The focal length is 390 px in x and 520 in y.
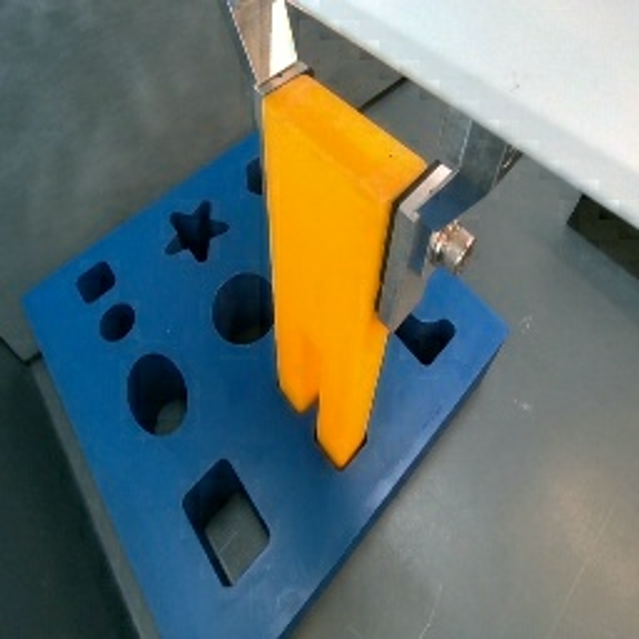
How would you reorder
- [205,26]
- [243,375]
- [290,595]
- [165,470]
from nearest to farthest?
[290,595]
[165,470]
[243,375]
[205,26]

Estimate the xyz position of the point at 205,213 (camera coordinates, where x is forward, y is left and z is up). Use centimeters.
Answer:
(30.0, 8.1, 6.3)

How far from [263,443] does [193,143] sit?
23.0 cm

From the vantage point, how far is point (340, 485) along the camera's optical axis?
8.07 inches

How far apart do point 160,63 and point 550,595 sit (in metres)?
0.403

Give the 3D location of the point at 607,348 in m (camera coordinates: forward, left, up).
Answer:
(0.295, -0.226, -0.015)

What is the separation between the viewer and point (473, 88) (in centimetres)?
7.1

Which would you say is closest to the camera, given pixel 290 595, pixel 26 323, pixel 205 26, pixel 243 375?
pixel 290 595

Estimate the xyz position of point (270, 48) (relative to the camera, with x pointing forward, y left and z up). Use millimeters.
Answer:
(127, 13, 67)

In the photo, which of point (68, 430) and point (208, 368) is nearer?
point (208, 368)

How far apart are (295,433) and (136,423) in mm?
91

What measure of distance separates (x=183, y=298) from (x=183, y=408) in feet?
0.200

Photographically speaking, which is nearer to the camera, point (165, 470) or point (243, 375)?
point (165, 470)

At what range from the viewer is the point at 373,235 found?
113 millimetres

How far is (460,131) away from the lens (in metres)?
0.096

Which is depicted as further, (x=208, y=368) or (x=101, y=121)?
(x=101, y=121)

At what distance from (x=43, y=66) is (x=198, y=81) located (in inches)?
4.55

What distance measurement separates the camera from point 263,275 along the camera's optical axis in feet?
0.870

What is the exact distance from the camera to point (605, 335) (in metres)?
0.300

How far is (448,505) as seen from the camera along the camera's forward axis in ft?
0.812

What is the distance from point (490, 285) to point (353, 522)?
204mm

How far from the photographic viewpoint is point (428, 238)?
10.7cm

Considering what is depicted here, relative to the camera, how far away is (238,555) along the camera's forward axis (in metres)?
0.237
